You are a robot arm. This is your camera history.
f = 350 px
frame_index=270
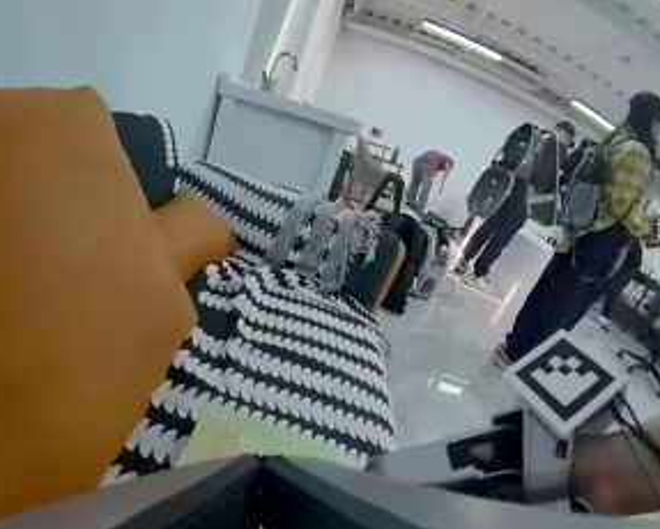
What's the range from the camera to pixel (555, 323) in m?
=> 1.709 m
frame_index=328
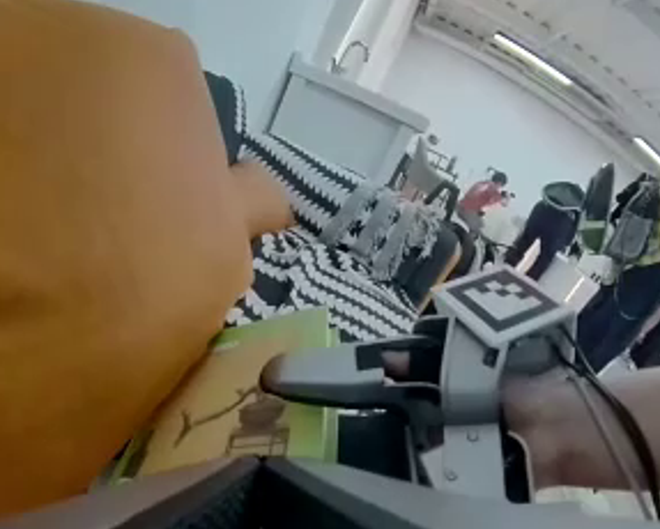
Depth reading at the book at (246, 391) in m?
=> 0.246 m
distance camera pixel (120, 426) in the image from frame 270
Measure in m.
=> 0.255 m
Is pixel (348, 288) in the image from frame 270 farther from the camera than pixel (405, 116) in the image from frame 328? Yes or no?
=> no
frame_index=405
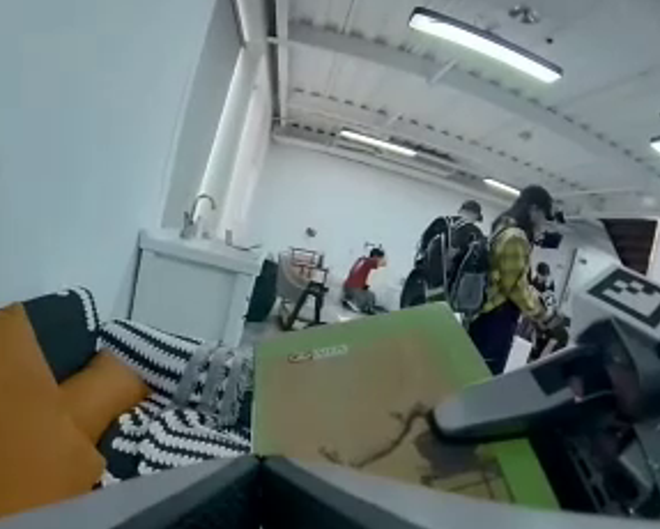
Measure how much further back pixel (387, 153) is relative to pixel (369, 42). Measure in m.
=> 1.787 m
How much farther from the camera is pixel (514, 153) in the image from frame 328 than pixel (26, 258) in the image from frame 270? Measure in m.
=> 4.669 m
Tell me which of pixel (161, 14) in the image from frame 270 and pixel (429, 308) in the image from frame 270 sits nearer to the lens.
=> pixel (161, 14) in the image from frame 270
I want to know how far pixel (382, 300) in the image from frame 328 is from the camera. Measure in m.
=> 0.736 m
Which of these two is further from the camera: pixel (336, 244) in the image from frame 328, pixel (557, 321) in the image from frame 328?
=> pixel (336, 244) in the image from frame 328
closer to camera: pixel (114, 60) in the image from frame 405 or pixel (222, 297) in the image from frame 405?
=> pixel (114, 60) in the image from frame 405
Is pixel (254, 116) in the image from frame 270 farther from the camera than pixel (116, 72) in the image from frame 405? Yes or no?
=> yes
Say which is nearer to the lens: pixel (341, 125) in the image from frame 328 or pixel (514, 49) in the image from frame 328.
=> pixel (341, 125) in the image from frame 328
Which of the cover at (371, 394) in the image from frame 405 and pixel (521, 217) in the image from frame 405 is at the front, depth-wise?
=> the cover at (371, 394) in the image from frame 405
